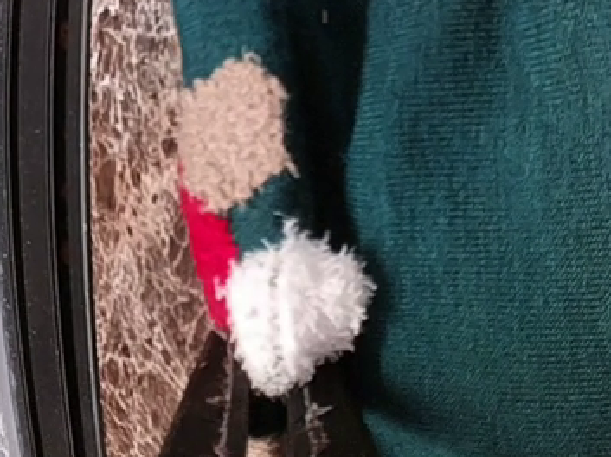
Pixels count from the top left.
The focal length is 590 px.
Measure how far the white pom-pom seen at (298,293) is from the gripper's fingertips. About 17 millimeters from the white pom-pom seen at (298,293).
